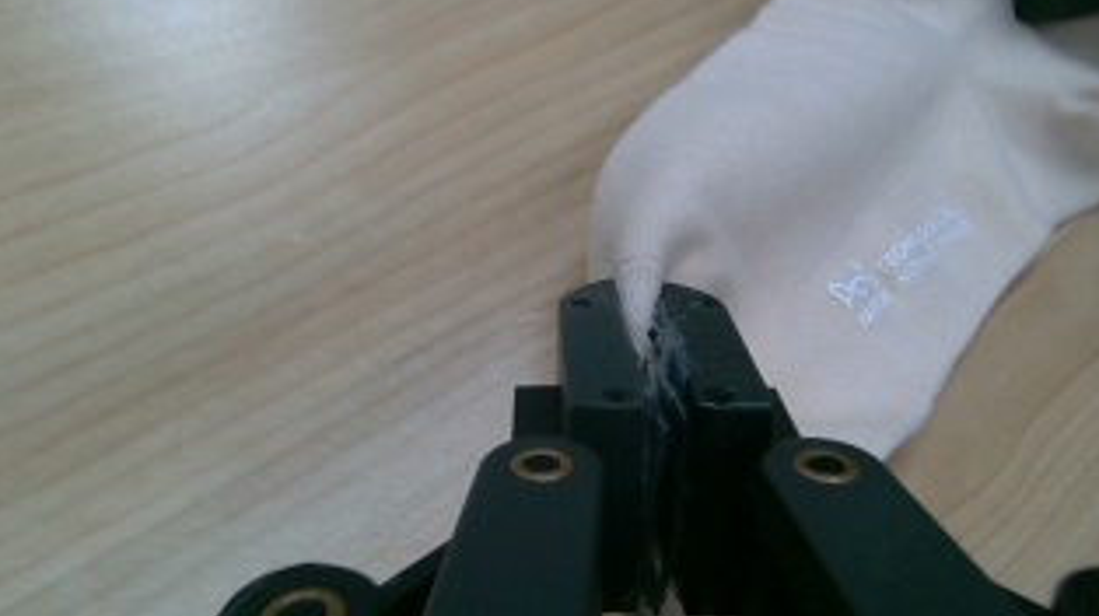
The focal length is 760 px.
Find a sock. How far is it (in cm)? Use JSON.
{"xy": [852, 176], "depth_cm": 15.2}
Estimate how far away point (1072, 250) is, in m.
0.170
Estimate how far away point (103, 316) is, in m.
0.124
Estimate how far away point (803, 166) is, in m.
0.139
